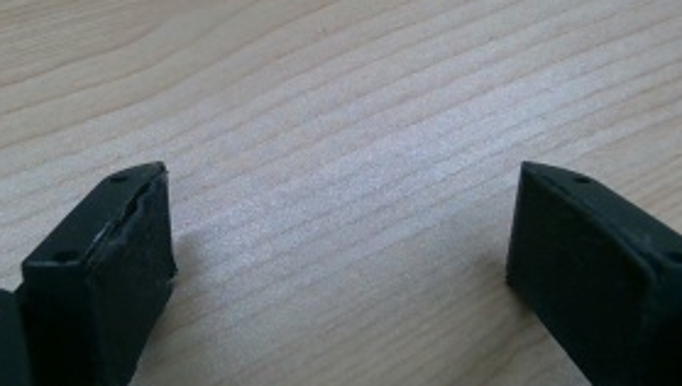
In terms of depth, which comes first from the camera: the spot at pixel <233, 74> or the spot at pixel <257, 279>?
the spot at pixel <257, 279>
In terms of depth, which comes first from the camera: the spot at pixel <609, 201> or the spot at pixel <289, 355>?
the spot at pixel <609, 201>
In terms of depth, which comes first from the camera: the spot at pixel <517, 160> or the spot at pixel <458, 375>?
the spot at pixel <458, 375>
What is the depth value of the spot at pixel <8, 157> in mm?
113 millimeters
